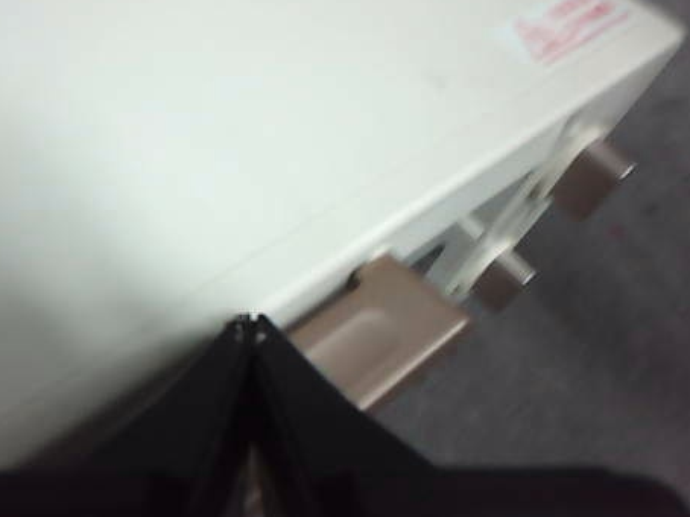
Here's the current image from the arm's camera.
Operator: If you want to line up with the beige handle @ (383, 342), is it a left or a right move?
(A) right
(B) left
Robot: A
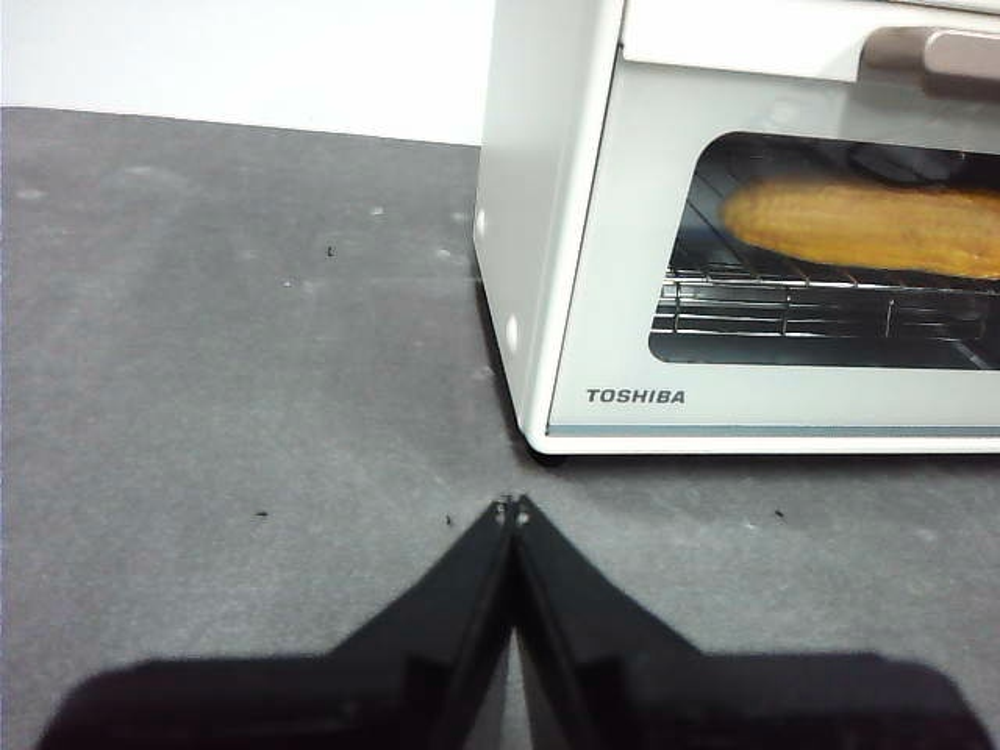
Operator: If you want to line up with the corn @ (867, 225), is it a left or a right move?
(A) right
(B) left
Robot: A
